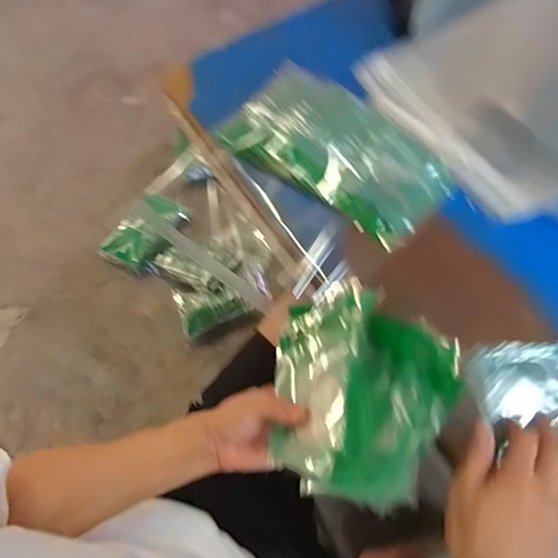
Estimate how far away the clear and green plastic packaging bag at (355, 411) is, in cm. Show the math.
Opposite edges: (358, 282), (358, 506)
Actual size ≈ 20.1 cm
Size in pixels = 506 - 282 = 224 px
Focal length ≈ 430 px
Distance from the camera = focal length × actual size / size in pixels = 430 × 20.1 / 224 = 38.6 cm
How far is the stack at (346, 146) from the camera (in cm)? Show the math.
Opposite edges: (251, 97), (434, 212)
Actual size ≈ 28.0 cm
Size in pixels = √((434 - 251)² + (212 - 97)²) = 216 px
Distance from the camera = focal length × actual size / size in pixels = 430 × 28.0 / 216 = 55.7 cm
